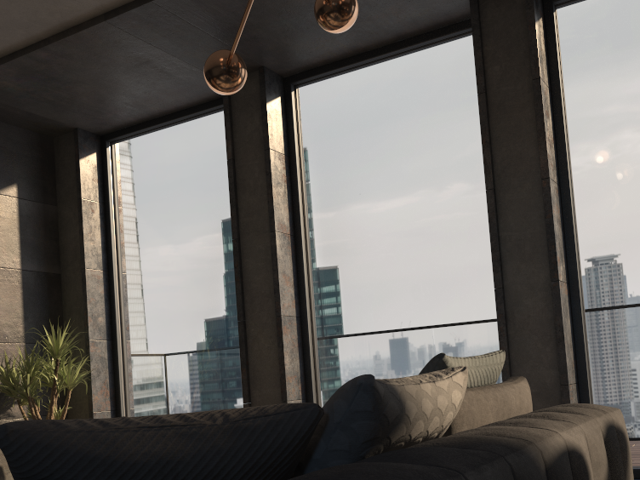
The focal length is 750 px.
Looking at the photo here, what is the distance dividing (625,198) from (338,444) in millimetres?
3746

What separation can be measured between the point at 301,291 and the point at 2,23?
2.58 meters

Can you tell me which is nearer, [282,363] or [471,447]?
[471,447]

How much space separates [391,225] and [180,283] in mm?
1910

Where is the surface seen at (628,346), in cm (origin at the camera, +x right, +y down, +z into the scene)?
(181, 63, 438)

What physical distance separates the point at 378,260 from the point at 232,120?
154cm

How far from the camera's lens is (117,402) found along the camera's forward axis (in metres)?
6.29

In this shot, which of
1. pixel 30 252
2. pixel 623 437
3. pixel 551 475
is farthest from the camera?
pixel 30 252

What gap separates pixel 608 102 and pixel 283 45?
7.01 feet

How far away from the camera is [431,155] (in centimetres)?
518

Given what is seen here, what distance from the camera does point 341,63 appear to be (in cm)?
558

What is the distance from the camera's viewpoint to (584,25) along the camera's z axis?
478 centimetres

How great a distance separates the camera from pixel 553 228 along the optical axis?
4.40 m

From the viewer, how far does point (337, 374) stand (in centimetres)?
532

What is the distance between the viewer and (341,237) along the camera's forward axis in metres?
5.44

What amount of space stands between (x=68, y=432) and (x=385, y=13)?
14.1ft

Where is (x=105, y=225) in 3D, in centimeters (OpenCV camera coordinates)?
(-187, -12, 659)

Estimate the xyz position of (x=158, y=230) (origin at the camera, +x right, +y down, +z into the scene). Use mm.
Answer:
(-1348, -78, 6331)

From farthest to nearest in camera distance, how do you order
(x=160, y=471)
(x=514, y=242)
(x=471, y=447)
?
(x=514, y=242) > (x=471, y=447) > (x=160, y=471)

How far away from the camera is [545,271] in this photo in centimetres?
442

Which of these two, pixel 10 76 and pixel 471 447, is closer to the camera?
pixel 471 447

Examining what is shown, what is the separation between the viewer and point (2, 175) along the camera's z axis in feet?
20.2

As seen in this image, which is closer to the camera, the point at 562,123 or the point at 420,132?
the point at 562,123
